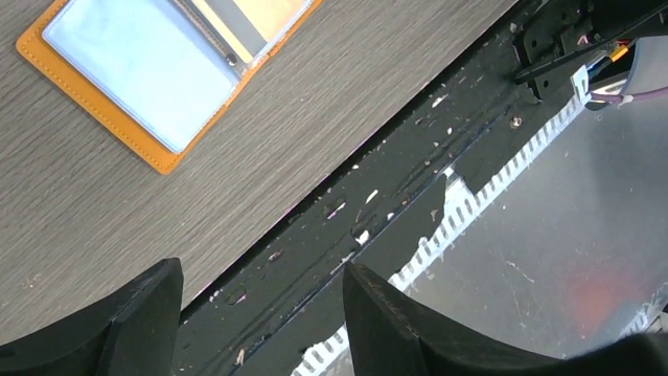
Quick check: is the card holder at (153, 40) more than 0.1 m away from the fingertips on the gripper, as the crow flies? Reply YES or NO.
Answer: YES.
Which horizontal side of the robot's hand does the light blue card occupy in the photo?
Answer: Left.
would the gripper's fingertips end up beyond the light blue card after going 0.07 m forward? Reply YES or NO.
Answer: NO.
